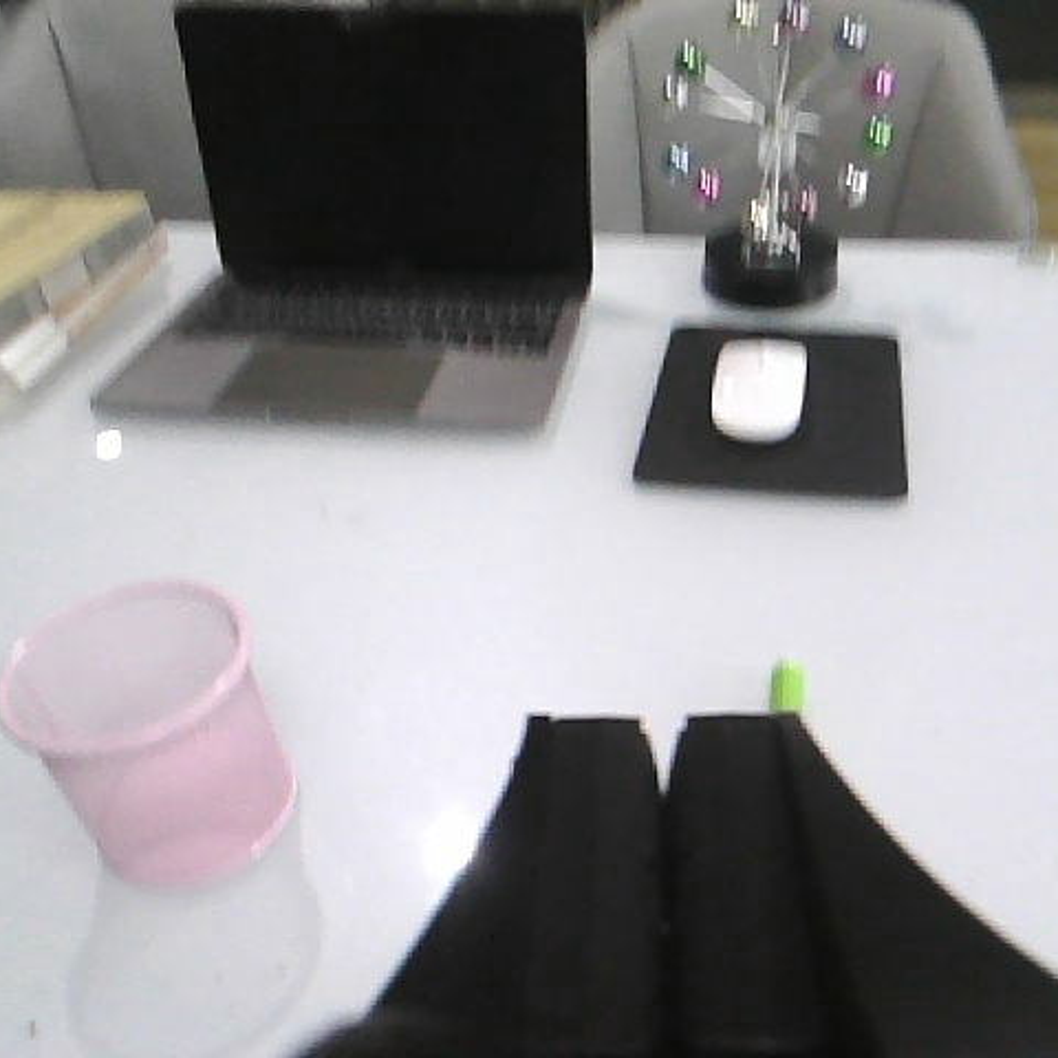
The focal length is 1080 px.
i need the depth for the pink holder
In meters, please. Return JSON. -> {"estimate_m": 0.463}
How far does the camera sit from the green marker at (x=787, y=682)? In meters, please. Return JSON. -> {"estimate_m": 0.505}
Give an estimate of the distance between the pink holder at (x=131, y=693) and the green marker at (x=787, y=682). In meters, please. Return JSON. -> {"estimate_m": 0.287}
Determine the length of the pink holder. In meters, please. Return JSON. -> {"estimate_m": 0.120}
